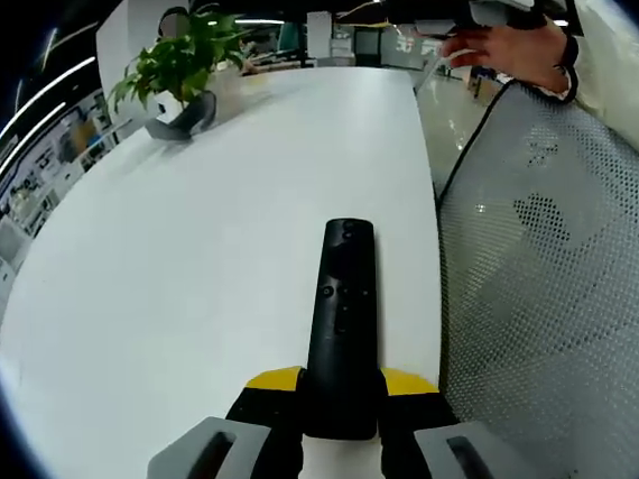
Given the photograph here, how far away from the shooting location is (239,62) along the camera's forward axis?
45.9 centimetres

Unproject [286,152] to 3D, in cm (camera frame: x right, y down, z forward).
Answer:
(-4.7, -11.9, 30.7)

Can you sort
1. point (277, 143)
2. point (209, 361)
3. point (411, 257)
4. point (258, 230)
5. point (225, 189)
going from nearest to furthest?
1. point (209, 361)
2. point (411, 257)
3. point (258, 230)
4. point (225, 189)
5. point (277, 143)

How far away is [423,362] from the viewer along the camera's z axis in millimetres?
115

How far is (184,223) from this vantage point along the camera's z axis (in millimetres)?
227

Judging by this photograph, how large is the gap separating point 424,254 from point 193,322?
0.596 ft

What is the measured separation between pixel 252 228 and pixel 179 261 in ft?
0.252

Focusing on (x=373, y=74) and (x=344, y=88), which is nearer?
(x=344, y=88)

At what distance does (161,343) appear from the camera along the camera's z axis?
13.8cm

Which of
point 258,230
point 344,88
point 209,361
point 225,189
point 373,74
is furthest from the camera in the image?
point 373,74

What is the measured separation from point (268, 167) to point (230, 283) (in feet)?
0.543

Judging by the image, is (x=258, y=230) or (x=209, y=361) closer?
(x=209, y=361)

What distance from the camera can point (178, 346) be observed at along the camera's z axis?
5.38 inches

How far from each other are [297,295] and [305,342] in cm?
3.6

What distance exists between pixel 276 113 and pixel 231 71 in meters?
0.182

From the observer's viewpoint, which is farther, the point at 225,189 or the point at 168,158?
the point at 168,158

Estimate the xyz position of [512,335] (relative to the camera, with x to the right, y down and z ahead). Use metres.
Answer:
(0.112, 0.056, 0.096)

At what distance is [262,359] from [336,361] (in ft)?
0.173

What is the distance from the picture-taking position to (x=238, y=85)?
0.474 meters

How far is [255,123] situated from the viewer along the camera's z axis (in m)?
0.415

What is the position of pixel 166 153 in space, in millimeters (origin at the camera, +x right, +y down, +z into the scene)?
(-326, -182, 399)

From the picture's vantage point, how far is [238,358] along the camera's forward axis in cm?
13.1

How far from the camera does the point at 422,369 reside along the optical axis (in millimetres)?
112
